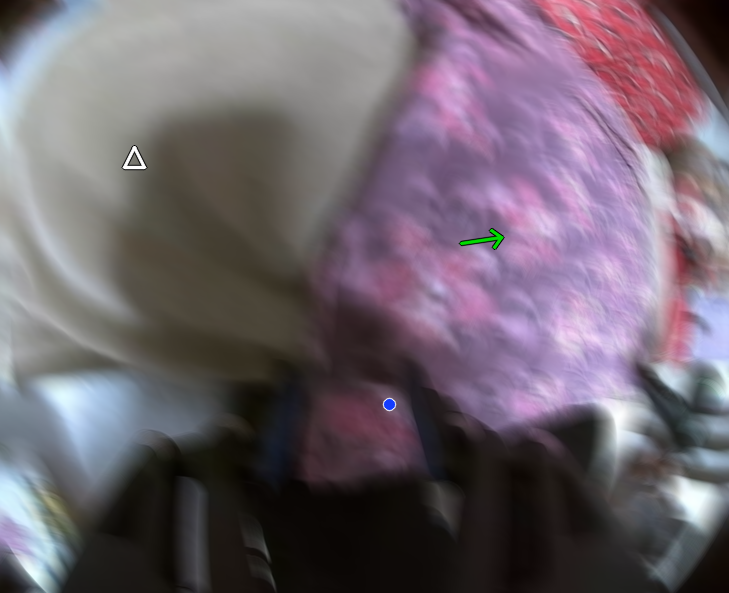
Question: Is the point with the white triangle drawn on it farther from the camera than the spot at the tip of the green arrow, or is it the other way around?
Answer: the spot at the tip of the green arrow

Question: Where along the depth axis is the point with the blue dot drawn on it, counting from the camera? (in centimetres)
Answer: about 12.4 centimeters

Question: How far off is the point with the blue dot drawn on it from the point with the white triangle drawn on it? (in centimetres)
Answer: about 16.6 centimeters

